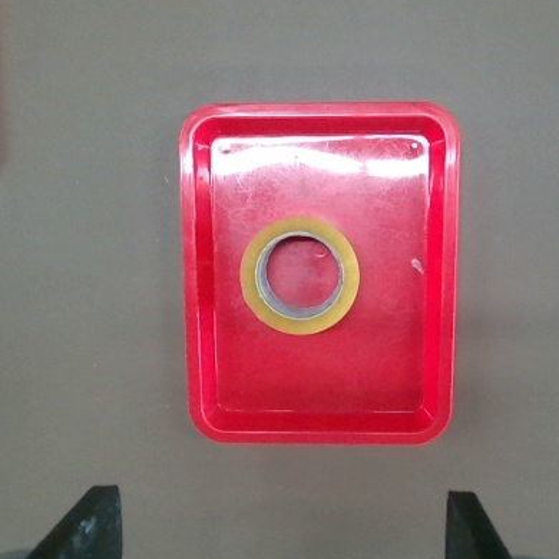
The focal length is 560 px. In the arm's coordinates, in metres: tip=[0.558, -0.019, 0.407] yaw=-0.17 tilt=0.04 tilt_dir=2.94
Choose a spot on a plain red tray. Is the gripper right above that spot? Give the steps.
Plain red tray: at (370, 169)
Spot straight below the gripper: (325, 320)
Offset right in the image ≈ 0.045 m
Offset up in the image ≈ 0.146 m
Image right, in the arm's axes = (cos(yaw), sin(yaw)) = (cos(-0.17), sin(-0.17)) = (0.986, -0.169)
Image up, in the arm's axes = (-sin(yaw), cos(yaw)) = (0.169, 0.986)
Move = offset right * image right + offset up * image up = 0.045 * (0.986, -0.169) + 0.146 * (0.169, 0.986) = (0.069, 0.136) m
New position = tip + move = (0.558, -0.019) + (0.069, 0.136) = (0.627, 0.117) m
Length of the move = sqrt(0.069^2 + 0.136^2) = 0.153 m
Lined up (within 0.02 m)? 0.153 >= 0.02, so no
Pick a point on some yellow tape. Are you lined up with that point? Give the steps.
Yellow tape: at (290, 320)
Spot straight below the gripper: (325, 320)
Offset right in the image ≈ -0.034 m
Offset up in the image ≈ 0.001 m
Image right, in the arm's axes = (cos(yaw), sin(yaw)) = (cos(-0.17), sin(-0.17)) = (0.986, -0.169)
Image up, in the arm's axes = (-sin(yaw), cos(yaw)) = (0.169, 0.986)
Move = offset right * image right + offset up * image up = -0.034 * (0.986, -0.169) + 0.001 * (0.169, 0.986) = (-0.033, 0.007) m
New position = tip + move = (0.558, -0.019) + (-0.033, 0.007) = (0.525, -0.012) m
Length of the move = sqrt((-0.033)^2 + 0.007^2) = 0.034 m
Lined up (within 0.02 m)? 0.034 >= 0.02, so no
